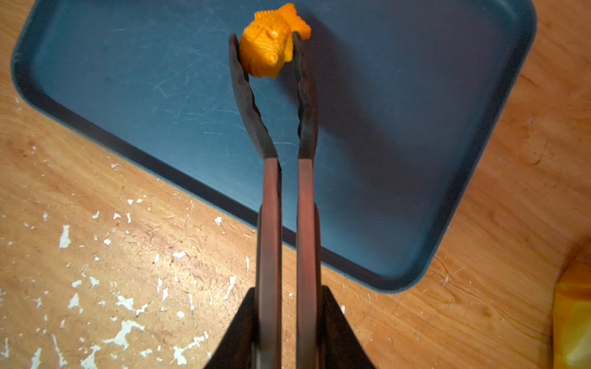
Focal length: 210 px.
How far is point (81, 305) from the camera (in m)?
0.184
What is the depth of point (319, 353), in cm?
7.0
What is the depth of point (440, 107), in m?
0.185
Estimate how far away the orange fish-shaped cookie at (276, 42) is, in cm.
13.5
